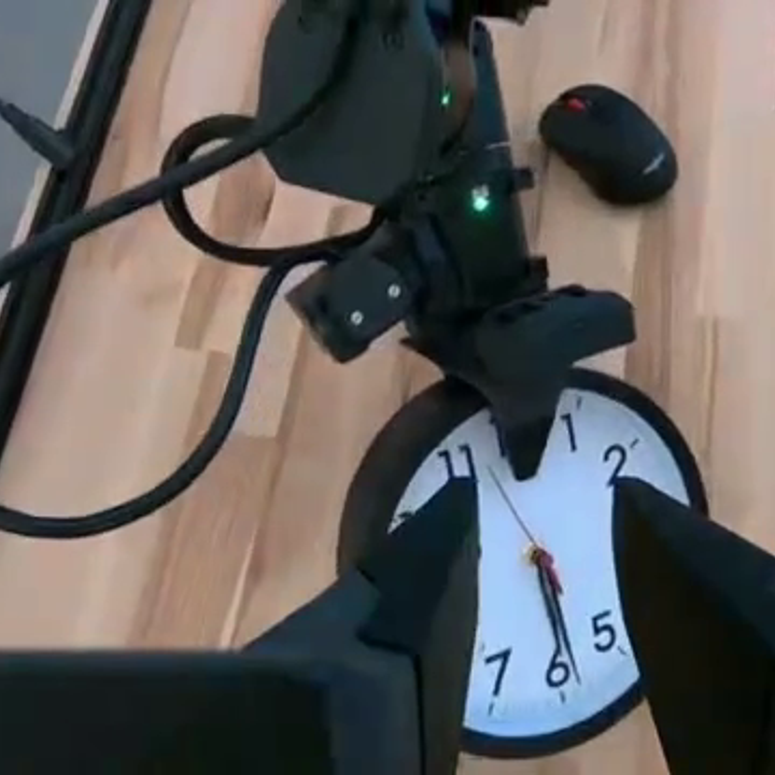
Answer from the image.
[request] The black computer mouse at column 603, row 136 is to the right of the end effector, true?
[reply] yes
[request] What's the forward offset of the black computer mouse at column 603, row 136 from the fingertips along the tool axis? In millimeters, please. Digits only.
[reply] 412
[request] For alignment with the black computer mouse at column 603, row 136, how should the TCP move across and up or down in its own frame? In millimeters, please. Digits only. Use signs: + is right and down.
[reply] [68, -59]
